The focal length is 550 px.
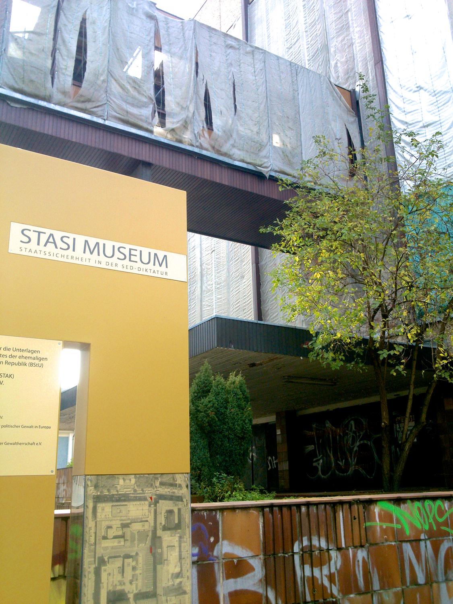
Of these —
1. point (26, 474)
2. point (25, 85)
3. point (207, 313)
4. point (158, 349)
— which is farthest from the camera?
point (207, 313)

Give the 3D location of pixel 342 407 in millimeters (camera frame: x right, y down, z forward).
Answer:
(3819, 3480, 18125)

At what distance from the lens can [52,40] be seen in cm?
1202

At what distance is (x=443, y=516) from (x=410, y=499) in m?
0.82

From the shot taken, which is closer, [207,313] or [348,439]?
[348,439]

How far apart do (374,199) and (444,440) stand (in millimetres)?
7048

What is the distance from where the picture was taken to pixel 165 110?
43.3 feet

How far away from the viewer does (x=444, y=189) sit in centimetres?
1429

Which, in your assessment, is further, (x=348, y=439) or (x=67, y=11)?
(x=348, y=439)

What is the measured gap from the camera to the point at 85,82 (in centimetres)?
1204

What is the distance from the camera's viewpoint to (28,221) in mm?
4871

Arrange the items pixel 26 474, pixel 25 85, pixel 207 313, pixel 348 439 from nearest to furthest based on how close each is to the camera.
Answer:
pixel 26 474, pixel 25 85, pixel 348 439, pixel 207 313

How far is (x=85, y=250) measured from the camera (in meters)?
5.11

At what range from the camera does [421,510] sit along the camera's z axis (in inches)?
322

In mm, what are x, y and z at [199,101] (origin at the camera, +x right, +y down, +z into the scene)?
(-669, -5042, 13805)

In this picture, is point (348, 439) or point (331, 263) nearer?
point (331, 263)

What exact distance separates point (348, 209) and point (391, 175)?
3.36 m

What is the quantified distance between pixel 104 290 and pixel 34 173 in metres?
1.23

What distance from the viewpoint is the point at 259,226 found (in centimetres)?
1606

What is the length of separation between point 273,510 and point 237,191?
907cm

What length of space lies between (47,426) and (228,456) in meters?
5.26

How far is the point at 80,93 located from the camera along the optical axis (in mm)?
11891

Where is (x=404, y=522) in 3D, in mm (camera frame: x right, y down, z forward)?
(2565, 3170, 7887)
